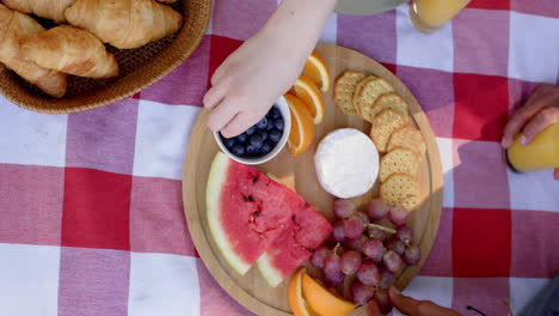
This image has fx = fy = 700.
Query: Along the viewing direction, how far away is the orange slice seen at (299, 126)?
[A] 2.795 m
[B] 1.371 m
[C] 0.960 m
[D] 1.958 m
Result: [C] 0.960 m
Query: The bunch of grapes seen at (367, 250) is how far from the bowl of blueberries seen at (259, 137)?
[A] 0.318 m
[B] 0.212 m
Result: [B] 0.212 m
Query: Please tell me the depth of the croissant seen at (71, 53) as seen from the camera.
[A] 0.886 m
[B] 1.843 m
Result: [A] 0.886 m
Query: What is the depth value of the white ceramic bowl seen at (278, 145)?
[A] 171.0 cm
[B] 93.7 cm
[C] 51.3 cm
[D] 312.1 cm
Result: [B] 93.7 cm
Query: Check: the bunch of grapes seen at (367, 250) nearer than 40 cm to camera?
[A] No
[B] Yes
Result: [A] No
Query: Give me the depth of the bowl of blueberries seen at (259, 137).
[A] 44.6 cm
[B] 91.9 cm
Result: [B] 91.9 cm
